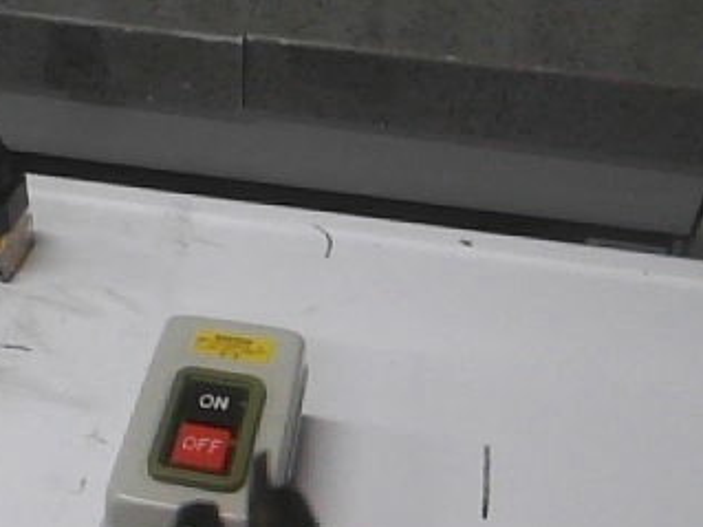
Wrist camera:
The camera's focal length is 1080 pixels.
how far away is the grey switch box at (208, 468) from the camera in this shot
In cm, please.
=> The camera is 35.1 cm from the grey switch box at (208, 468).
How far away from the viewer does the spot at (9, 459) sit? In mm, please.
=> It's 413 mm away.
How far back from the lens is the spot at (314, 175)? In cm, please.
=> The depth is 56.4 cm.
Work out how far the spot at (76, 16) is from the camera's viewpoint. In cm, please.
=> About 50.9 cm.
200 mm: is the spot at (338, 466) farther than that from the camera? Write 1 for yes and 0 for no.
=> 1
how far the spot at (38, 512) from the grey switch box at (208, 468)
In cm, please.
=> Somewhere around 8.6 cm.
